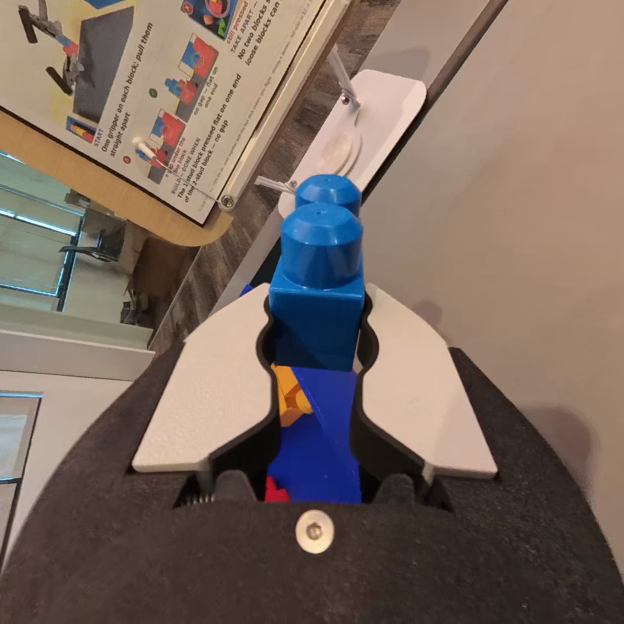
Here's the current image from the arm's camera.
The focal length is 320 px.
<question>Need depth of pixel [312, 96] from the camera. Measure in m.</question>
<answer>2.01 m</answer>
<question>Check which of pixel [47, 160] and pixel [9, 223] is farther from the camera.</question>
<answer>Pixel [9, 223]</answer>
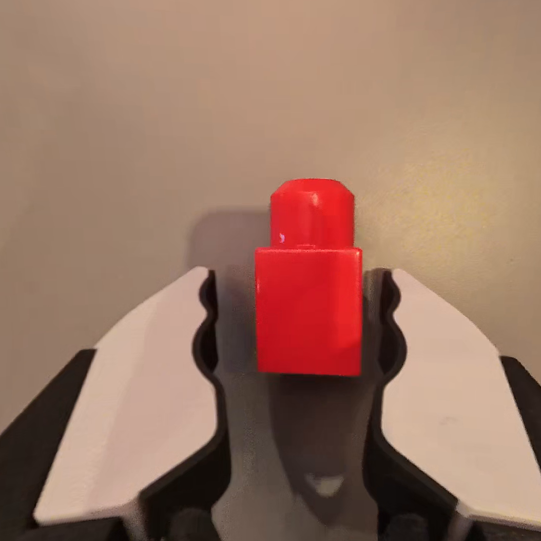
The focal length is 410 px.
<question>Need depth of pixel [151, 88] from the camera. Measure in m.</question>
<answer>0.16 m</answer>
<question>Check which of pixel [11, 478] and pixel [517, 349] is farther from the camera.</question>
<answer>Pixel [517, 349]</answer>
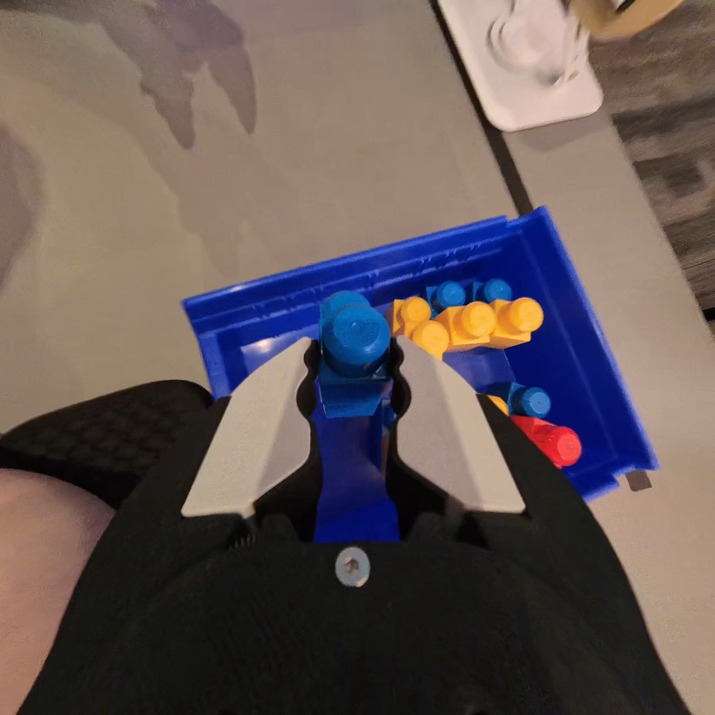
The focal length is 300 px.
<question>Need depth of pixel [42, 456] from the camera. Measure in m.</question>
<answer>0.24 m</answer>
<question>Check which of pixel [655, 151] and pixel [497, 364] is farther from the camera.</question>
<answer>Pixel [655, 151]</answer>
